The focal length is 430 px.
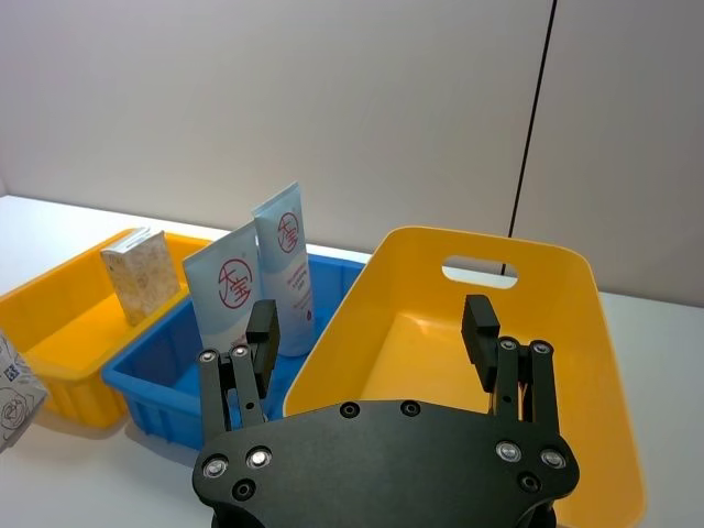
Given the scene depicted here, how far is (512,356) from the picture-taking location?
0.499 feet

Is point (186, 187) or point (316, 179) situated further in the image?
point (186, 187)

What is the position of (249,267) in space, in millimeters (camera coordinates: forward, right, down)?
(341, -82, 4)

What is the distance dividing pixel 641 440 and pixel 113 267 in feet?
1.77

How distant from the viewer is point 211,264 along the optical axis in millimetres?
304

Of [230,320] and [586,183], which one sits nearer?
[230,320]

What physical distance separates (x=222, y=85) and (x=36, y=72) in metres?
0.35

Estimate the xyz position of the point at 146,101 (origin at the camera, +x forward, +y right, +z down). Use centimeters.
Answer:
(64.4, -31.1, -24.2)

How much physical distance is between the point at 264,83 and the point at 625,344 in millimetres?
540

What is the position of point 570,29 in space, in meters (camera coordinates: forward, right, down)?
(0.422, 0.214, -0.230)

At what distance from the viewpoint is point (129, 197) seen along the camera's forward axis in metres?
0.77

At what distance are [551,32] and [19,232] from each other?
2.780ft

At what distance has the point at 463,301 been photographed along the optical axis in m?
0.50

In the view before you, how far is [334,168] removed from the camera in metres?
0.60

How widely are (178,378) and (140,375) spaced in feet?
0.19

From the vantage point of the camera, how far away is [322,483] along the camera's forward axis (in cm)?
10.5

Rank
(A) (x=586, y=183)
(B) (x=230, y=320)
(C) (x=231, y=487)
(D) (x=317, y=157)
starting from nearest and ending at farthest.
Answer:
(C) (x=231, y=487) < (B) (x=230, y=320) < (A) (x=586, y=183) < (D) (x=317, y=157)

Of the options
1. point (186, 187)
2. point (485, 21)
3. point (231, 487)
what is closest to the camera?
point (231, 487)

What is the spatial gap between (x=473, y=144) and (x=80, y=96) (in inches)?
24.17

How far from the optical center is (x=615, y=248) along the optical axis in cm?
54.4

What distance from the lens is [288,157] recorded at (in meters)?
0.62

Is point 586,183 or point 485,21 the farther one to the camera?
point 586,183

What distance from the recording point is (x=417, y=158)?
1.829 ft
